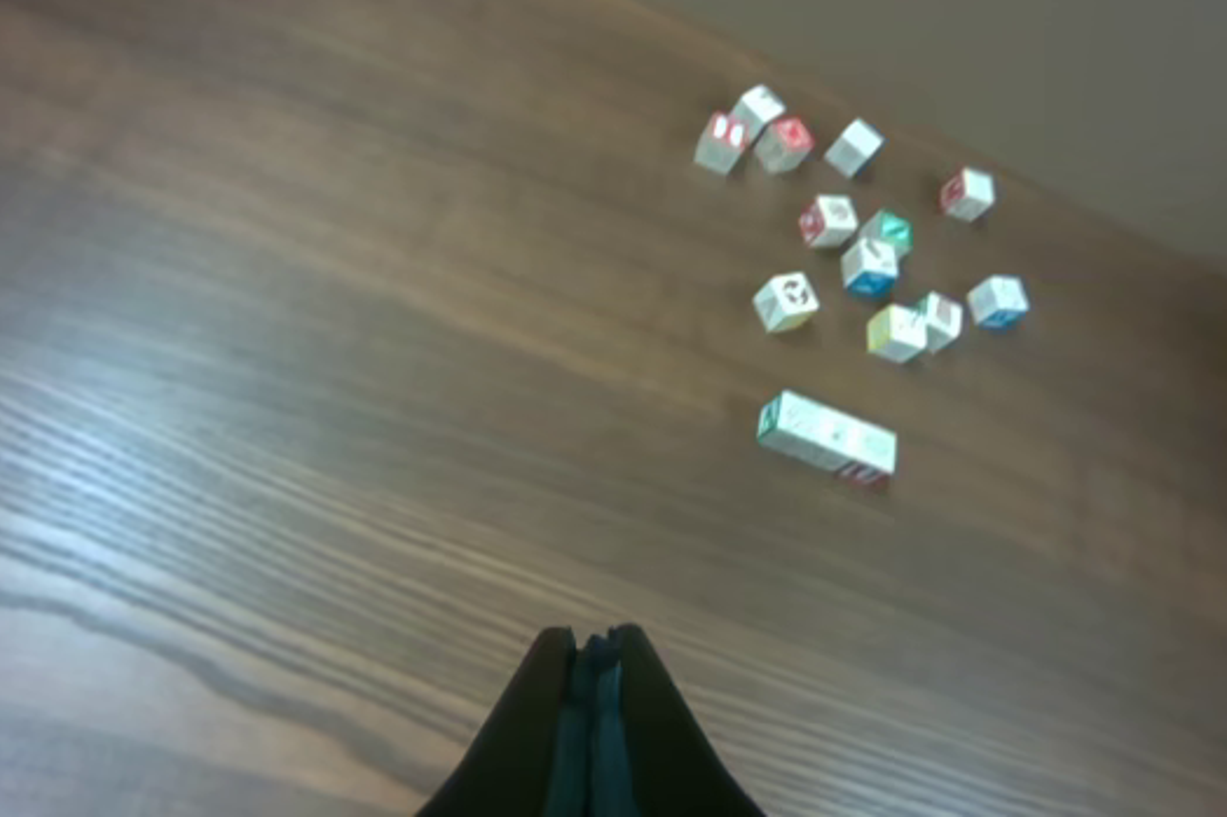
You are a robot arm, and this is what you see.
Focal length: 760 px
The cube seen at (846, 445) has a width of 4 cm.
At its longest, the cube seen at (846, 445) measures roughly 10 cm.
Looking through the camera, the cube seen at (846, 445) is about 50 cm away.
